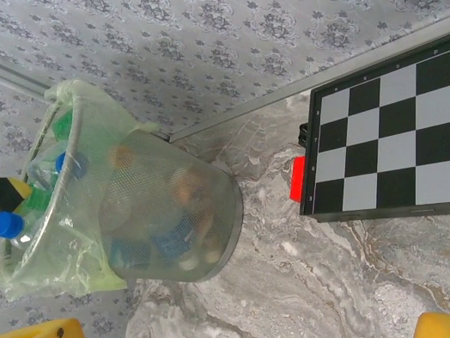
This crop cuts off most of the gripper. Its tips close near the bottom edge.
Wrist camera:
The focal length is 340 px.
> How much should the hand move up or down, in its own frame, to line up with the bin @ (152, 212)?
Down by 0.121 m
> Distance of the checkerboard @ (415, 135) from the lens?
About 0.340 m
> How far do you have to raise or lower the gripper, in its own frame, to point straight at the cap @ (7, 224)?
Down by 0.117 m
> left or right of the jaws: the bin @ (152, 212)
Left
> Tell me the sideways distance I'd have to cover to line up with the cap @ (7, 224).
Left by 0.285 m
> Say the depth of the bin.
About 0.431 m
